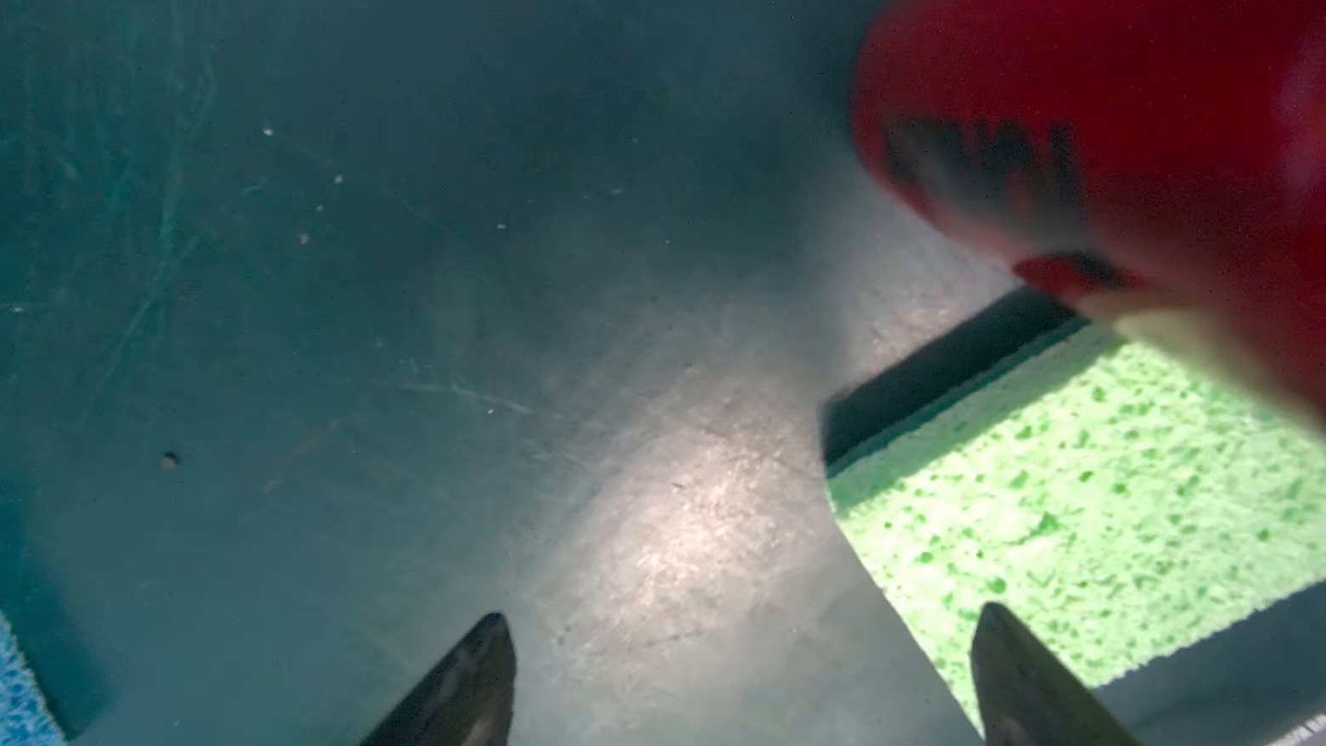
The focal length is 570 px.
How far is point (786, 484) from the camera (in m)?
0.143
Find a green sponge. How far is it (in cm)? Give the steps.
Location: (1103, 494)
Endpoints: (1058, 335), (1205, 636)
Size in pixels = sqrt((1205 - 1058)**2 + (636 - 335)**2) = 335 px
Physical size ~ 7.4 cm
Distance = focal length * physical size / size in pixels = 570 * 7.4 / 335 = 12.6 cm
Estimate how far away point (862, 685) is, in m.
0.162
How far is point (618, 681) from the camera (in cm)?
16.3
